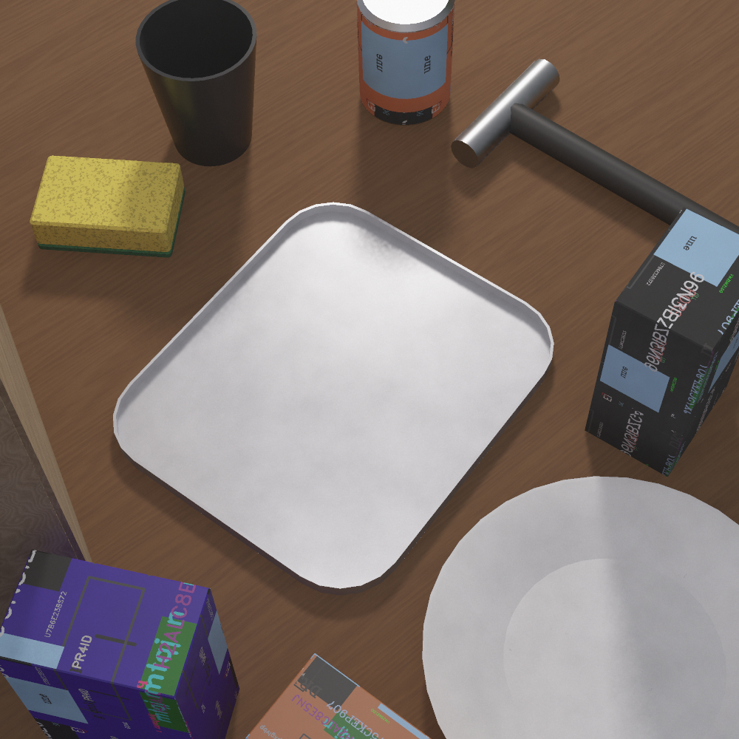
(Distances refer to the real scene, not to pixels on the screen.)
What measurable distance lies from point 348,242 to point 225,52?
0.181 m

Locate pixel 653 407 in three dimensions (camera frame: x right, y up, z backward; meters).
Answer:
(0.182, -0.024, -0.886)

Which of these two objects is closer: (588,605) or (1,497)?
(1,497)

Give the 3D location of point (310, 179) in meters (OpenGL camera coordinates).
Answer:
(-0.047, 0.149, -1.084)

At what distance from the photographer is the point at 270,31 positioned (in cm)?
117.1

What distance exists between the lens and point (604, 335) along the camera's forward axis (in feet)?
3.286

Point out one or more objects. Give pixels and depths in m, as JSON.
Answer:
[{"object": "hammer", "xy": [567, 147], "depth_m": 1.066}, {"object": "tray", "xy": [334, 395], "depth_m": 0.975}]

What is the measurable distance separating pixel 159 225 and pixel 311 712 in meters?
0.401

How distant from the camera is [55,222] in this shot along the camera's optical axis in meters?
1.023

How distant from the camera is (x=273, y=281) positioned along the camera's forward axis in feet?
3.374

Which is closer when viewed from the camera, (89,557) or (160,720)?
(160,720)

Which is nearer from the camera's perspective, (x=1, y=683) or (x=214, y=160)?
(x=1, y=683)

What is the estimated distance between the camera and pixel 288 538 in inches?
36.11

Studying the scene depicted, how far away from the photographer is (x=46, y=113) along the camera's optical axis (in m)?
1.126

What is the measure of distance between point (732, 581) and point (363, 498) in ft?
0.808

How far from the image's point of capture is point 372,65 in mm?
1063

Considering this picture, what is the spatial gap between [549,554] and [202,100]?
415 millimetres

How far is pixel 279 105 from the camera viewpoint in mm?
1126
